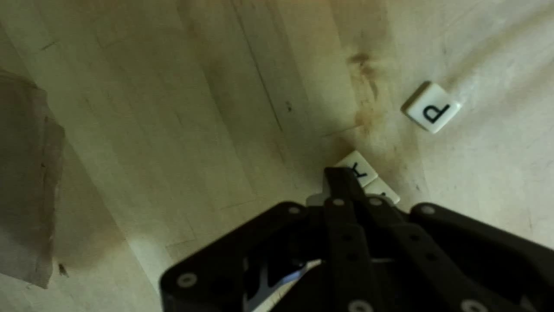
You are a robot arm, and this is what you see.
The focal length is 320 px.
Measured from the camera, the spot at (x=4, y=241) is 21 cm away.
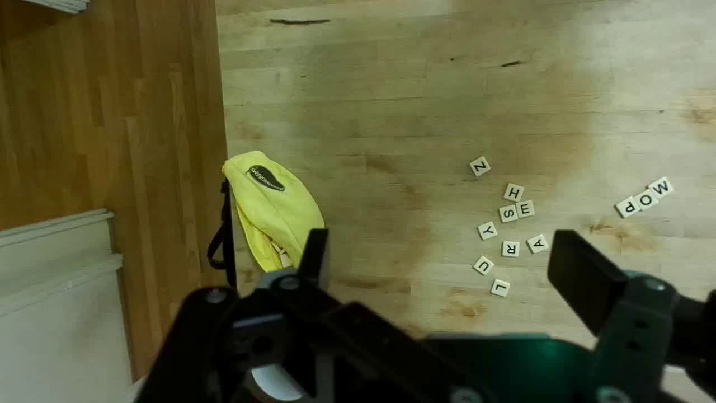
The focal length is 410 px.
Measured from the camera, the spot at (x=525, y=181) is 49 cm away.
